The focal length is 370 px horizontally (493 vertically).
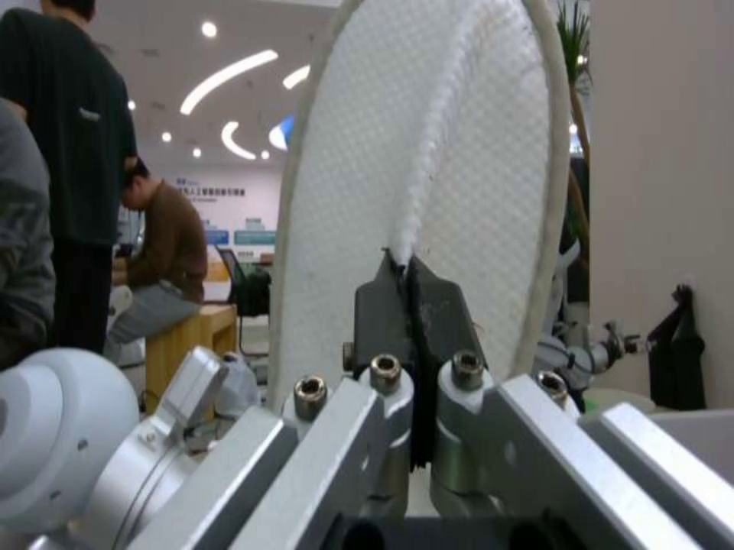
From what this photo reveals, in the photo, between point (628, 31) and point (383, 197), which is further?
point (628, 31)

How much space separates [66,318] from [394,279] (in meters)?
1.43

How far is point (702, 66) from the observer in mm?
1461

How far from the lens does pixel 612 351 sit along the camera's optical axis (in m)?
1.27

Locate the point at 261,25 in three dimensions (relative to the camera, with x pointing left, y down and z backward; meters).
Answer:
(1.094, -1.968, -3.836)

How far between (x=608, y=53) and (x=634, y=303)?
0.98 meters

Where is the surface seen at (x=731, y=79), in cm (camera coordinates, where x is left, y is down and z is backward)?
(-134.4, -55.3, -136.8)

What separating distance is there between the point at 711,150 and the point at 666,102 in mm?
267

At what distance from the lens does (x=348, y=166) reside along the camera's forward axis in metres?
0.17

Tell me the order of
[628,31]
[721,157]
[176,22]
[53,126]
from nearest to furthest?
[53,126]
[721,157]
[628,31]
[176,22]

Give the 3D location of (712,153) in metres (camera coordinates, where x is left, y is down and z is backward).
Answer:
(-1.350, -0.367, -1.441)

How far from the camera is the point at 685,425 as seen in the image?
0.87m

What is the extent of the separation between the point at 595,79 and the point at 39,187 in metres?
2.40

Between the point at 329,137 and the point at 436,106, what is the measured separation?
0.174 ft

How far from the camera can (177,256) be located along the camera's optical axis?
193.6cm

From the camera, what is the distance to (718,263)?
1445 millimetres

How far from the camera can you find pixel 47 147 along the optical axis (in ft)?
3.58

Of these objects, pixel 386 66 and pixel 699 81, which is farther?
pixel 699 81

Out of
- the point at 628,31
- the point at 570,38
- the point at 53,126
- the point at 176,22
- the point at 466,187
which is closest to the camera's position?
the point at 466,187

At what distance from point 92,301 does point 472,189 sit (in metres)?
1.45

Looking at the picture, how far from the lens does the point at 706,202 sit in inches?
58.09

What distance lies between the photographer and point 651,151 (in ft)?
5.57

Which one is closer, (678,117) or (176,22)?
(678,117)
